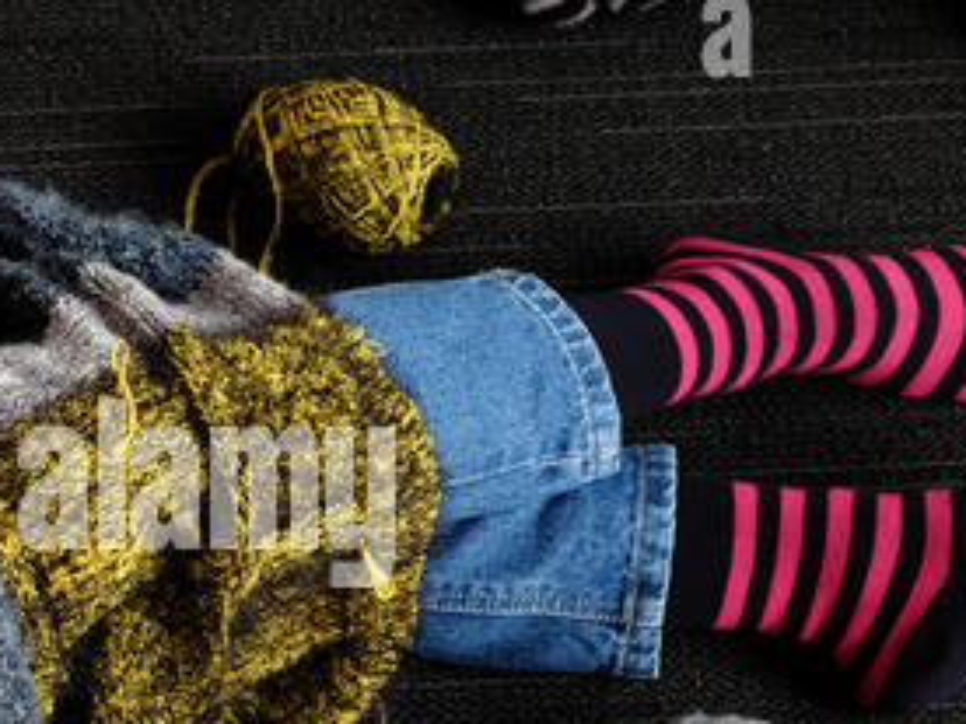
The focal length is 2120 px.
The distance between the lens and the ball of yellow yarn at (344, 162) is 107.4 centimetres.
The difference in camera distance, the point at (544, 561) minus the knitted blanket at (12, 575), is 13.4 centimetres.
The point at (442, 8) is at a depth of 120.1 centimetres.
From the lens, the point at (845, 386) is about 110.8 centimetres away.
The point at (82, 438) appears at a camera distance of 84.7 centimetres.
